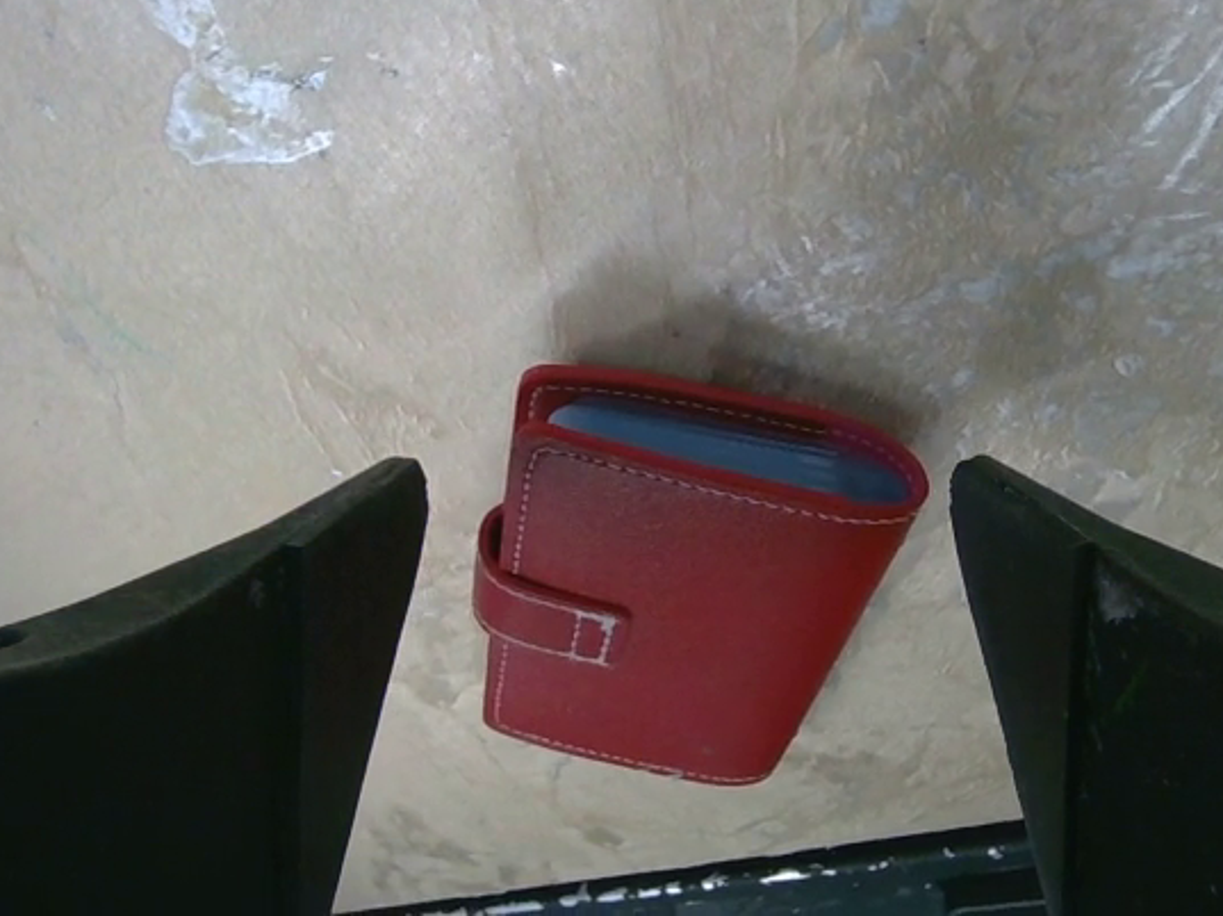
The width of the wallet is 77 mm.
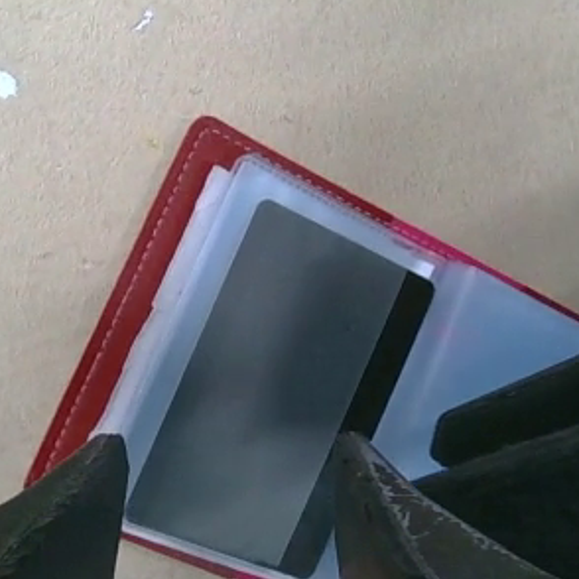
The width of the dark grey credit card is 51 mm.
